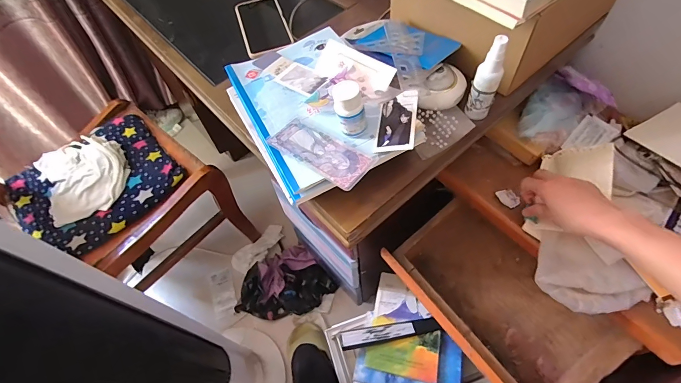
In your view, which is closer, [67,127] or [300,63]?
[300,63]

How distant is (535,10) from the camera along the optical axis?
1.267 feet

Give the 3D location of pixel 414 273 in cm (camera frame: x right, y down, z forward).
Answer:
(13.7, 15.2, 64.5)

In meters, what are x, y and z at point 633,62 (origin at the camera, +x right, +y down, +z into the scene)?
(0.526, -0.231, 0.623)

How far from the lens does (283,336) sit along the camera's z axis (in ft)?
3.591

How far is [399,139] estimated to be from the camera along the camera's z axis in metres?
0.404

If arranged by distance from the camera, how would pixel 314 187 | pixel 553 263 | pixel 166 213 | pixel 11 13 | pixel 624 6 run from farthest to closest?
pixel 11 13 > pixel 166 213 > pixel 624 6 > pixel 553 263 > pixel 314 187

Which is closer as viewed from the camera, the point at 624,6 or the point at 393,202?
the point at 393,202

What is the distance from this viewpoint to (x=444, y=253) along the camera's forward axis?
715mm

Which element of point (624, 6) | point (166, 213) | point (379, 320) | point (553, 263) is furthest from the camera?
point (166, 213)

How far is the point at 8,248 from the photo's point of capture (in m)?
0.338

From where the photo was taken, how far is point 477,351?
57.1 cm

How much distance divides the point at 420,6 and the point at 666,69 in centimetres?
44.7

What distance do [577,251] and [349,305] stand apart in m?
0.738

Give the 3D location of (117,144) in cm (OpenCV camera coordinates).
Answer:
(-61.5, -12.9, 95.7)

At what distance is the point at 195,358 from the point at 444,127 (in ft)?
2.096

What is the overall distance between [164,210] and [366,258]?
1.788 feet

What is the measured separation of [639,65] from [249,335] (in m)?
1.151

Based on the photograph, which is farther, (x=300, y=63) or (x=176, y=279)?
(x=176, y=279)

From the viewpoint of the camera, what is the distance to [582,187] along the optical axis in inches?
17.83

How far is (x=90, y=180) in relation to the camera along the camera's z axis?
89.6 cm

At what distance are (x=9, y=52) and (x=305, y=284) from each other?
126.5cm

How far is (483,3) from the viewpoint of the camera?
41.0cm
